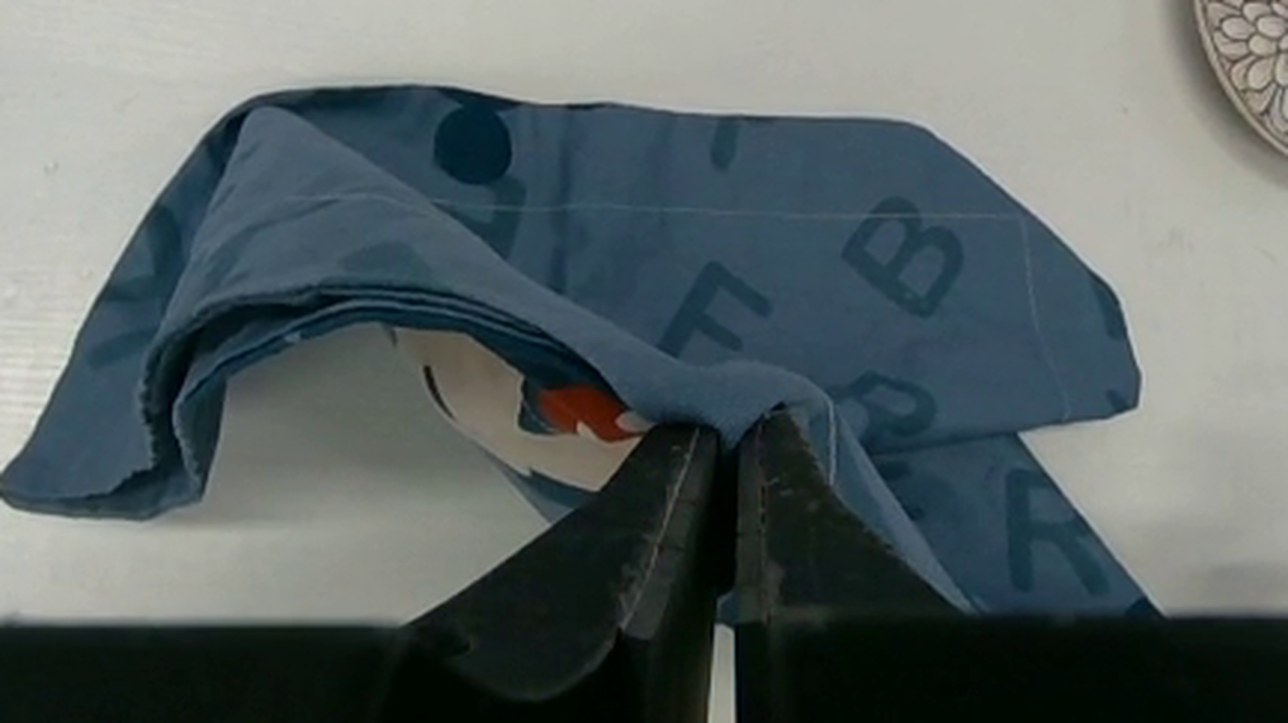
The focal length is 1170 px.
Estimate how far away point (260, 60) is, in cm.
47.5
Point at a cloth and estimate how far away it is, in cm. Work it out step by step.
Pixel: (733, 257)
Edges: (108, 281), (1141, 385)
Size in the image = √((1141 − 108)² + (385 − 281)²) = 1038 px
Actual size ≈ 47.4 cm
Depth = focal length × actual size ÷ size in the image = 1170 × 47.4 ÷ 1038 = 53.4 cm
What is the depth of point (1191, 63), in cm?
66.4
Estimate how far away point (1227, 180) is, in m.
0.661
